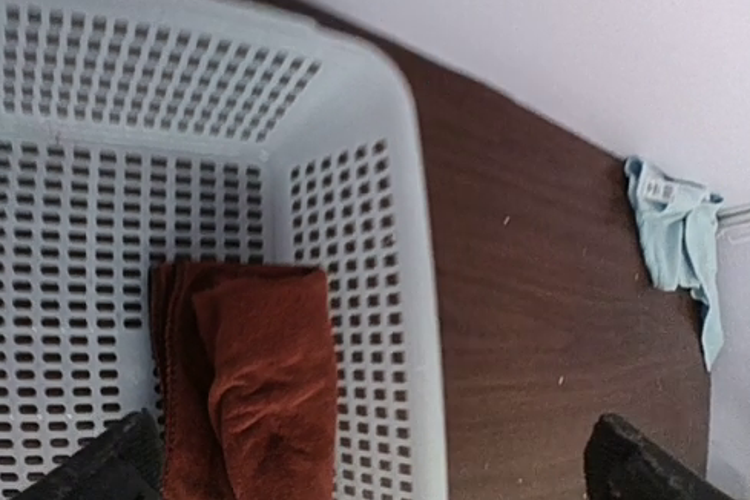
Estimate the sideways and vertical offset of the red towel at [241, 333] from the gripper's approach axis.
left by 64 millimetres and down by 78 millimetres
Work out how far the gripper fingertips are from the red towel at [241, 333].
161 millimetres
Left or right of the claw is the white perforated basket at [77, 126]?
left
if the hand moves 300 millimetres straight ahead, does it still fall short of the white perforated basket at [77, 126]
no
